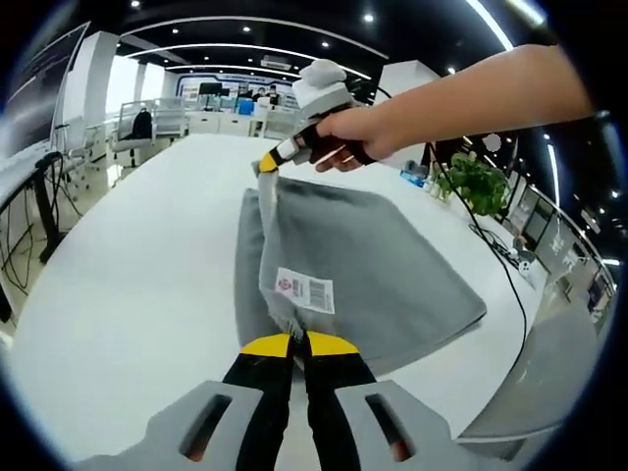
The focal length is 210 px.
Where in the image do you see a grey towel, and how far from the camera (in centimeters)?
[334,265], 25.5 centimeters

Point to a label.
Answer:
(305, 288)

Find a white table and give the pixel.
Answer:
(128, 285)

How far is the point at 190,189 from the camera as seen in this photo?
1.106 feet

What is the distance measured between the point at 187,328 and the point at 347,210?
34.9 centimetres

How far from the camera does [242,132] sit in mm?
2273

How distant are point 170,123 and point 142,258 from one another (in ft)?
8.813

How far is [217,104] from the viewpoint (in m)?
4.453

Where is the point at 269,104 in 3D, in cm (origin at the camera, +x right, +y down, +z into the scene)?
(-59.7, -211.7, 274.0)

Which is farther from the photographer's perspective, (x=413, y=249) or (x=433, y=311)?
(x=413, y=249)

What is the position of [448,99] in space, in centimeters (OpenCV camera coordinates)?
(13.6, -13.4, 13.0)

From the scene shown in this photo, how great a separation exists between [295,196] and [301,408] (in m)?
0.347

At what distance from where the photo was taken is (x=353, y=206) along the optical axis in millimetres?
436

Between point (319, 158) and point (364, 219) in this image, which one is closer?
point (319, 158)

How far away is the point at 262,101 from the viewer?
274.1 cm

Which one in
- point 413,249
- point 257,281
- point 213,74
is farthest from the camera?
point 213,74

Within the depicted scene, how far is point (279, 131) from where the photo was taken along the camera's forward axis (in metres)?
2.401

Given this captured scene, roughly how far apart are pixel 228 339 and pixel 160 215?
8.60 inches

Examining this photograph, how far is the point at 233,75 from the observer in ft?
14.938

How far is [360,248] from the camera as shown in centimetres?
30.6
